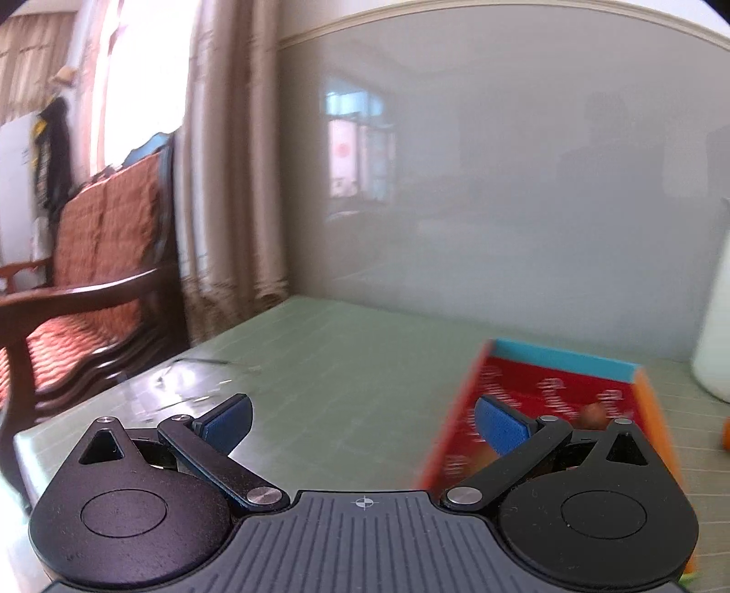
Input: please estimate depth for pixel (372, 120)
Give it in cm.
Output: ~50.4 centimetres.
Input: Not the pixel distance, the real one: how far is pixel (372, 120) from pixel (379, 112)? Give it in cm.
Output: ~1.9 centimetres.
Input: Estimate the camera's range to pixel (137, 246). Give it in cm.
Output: ~66.8 centimetres.
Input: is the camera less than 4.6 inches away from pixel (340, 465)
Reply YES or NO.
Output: NO.
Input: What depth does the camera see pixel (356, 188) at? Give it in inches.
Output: ~21.9 inches.
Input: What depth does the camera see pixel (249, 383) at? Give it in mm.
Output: ~346 millimetres.
